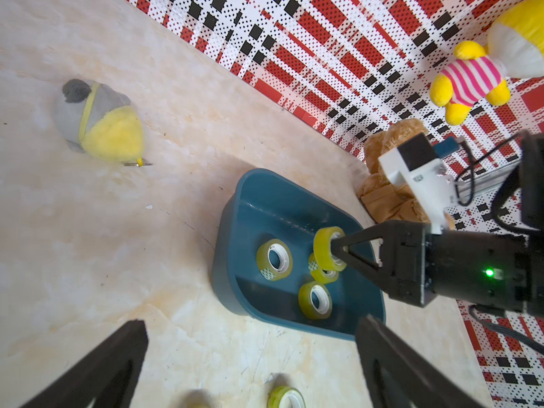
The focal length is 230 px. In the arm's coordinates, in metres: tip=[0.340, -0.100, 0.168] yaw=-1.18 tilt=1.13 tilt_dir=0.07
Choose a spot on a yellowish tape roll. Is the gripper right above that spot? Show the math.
Yellowish tape roll: at (273, 274)
Going straight down, the gripper lands at: (153, 345)
Error right in the picture: about 0.123 m
Error up in the picture: about 0.074 m
Picture right, in the arm's axes = (cos(yaw), sin(yaw)) = (cos(-1.18), sin(-1.18)) = (0.381, -0.925)
Picture up, in the arm's axes = (-sin(yaw), cos(yaw)) = (0.925, 0.381)
Move = error right * picture right + error up * picture up = 0.123 * (0.381, -0.925) + 0.074 * (0.925, 0.381) = (0.115, -0.086) m
New position = tip + move = (0.340, -0.100) + (0.115, -0.086) = (0.455, -0.186) m
Length of the move = sqrt(0.115^2 + (-0.086)^2) = 0.144 m
Lined up (within 0.02 m)? 0.144 >= 0.02, so no
